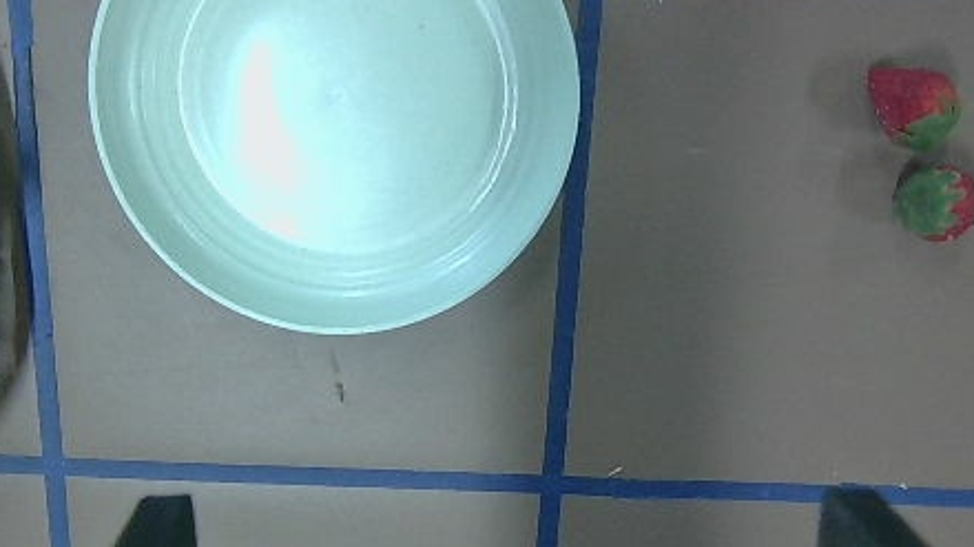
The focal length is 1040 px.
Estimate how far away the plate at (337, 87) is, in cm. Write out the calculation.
True size: about 19.6 cm
Edge pixels: (89, 87), (578, 87)
Apparent size = 578 - 89 = 489 px
Distance from the camera = focal length * true size / apparent size = 1040 * 19.6 / 489 = 41.7 cm
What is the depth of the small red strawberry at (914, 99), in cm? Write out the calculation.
True size: about 3.2 cm
Edge pixels: (914, 69), (914, 149)
Apparent size = 149 - 69 = 80 px
Distance from the camera = focal length * true size / apparent size = 1040 * 3.2 / 80 = 41.6 cm
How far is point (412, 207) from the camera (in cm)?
44.6
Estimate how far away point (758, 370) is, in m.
0.475
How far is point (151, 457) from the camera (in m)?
0.493
